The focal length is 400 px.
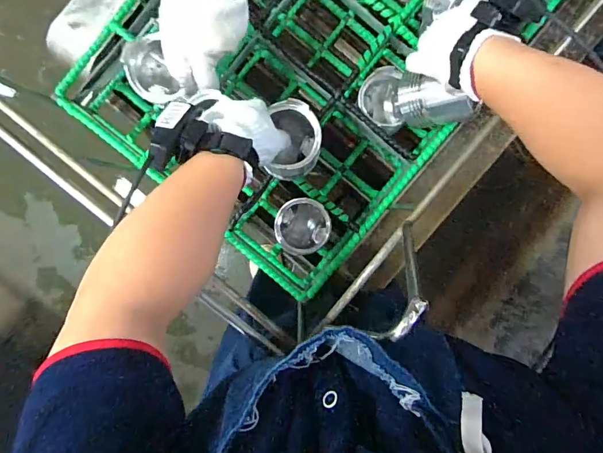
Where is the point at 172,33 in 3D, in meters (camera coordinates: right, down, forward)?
(-0.148, -0.222, 0.456)

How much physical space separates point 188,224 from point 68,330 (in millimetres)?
118

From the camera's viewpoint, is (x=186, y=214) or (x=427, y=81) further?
(x=427, y=81)

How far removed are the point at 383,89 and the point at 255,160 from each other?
1.094 ft

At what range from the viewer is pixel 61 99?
56.6 centimetres

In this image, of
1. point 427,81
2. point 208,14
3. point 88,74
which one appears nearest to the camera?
point 208,14

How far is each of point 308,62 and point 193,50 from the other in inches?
9.83

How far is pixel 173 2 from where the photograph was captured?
438 mm

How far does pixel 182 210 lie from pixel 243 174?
75 mm

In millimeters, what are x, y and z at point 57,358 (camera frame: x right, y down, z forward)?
(-152, 82, 247)

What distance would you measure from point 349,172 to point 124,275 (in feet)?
1.450

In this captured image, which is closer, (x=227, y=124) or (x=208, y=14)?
(x=227, y=124)

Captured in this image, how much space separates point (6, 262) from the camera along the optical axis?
1.443 metres

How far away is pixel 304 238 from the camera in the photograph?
2.068 feet

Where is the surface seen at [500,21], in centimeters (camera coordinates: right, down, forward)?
(18.6, -19.1, 36.9)

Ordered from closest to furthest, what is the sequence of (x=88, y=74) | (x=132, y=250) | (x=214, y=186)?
(x=132, y=250) < (x=214, y=186) < (x=88, y=74)

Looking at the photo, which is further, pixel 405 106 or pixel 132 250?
pixel 405 106

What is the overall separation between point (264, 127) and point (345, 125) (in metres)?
0.293

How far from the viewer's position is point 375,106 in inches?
25.58

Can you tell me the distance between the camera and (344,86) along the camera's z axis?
1.856 ft

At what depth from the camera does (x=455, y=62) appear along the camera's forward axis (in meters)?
0.408

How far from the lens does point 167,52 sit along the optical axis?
1.550 feet

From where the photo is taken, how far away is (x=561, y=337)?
0.883 ft
